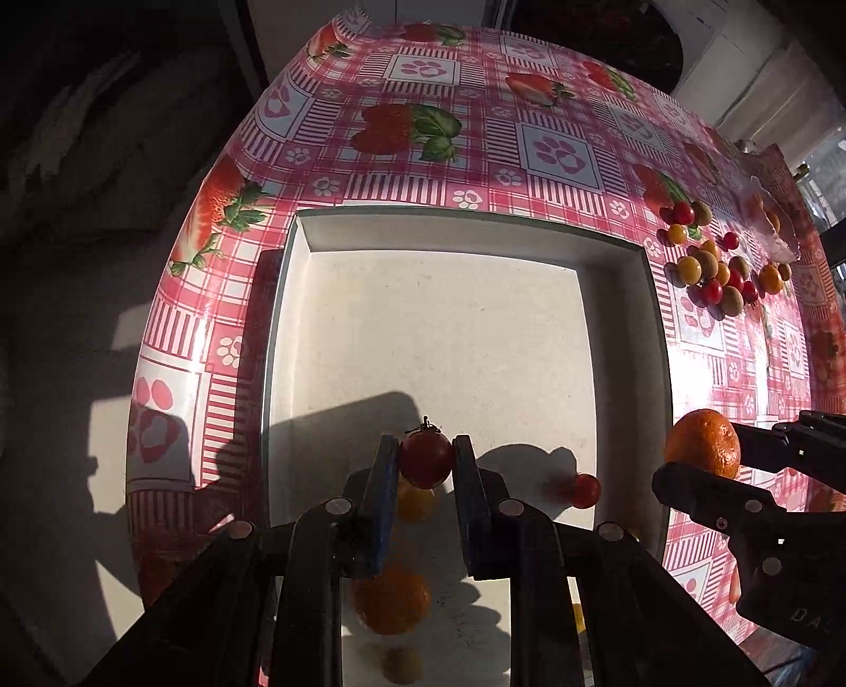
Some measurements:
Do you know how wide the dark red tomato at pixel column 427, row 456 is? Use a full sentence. A gripper closing on the dark red tomato at pixel column 427, row 456 needs an opening of about 2.1 cm.
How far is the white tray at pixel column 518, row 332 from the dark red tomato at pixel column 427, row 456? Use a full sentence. The distance from the white tray at pixel column 518, row 332 to the dark red tomato at pixel column 427, row 456 is 10.1 cm.
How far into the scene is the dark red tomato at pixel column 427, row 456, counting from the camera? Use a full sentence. The camera sees the dark red tomato at pixel column 427, row 456 at a depth of 11.1 cm.
